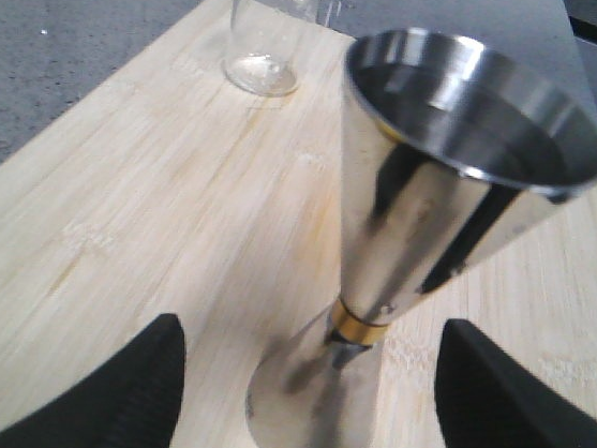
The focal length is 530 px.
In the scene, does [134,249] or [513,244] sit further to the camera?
[513,244]

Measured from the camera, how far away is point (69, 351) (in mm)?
164

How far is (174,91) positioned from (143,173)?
0.066 meters

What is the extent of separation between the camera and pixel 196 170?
0.234 metres

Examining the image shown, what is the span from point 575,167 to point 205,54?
0.830ft

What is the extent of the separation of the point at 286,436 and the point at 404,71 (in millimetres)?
106

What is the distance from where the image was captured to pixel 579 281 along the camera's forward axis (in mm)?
244

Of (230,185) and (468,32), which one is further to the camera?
(468,32)

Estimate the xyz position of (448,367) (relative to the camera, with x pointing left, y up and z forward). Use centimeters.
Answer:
(-3.1, -2.9, 10.9)

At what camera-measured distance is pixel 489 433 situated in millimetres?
88

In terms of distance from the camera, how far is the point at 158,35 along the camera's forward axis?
0.342 metres

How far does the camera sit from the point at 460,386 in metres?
0.102

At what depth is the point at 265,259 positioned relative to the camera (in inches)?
8.15

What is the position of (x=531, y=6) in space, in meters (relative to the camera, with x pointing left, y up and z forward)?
(-0.266, 0.248, 0.592)

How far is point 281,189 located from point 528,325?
0.390ft

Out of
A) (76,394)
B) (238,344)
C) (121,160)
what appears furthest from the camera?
(121,160)

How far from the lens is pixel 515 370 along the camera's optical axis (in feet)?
0.299

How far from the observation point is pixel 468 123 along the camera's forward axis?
0.346 feet

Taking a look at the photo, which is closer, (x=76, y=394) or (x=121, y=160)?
(x=76, y=394)

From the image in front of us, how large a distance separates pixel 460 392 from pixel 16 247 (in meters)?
0.154

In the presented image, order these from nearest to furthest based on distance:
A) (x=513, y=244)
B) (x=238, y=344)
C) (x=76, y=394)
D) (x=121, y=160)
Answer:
1. (x=76, y=394)
2. (x=238, y=344)
3. (x=121, y=160)
4. (x=513, y=244)

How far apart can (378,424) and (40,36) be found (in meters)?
0.282

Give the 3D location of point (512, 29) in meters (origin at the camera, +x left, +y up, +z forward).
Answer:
(-0.216, 0.196, 0.523)
